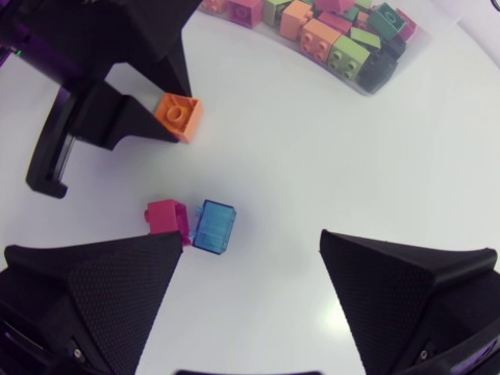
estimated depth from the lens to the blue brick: 0.143 m
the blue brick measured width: 0.021 m
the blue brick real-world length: 0.031 m
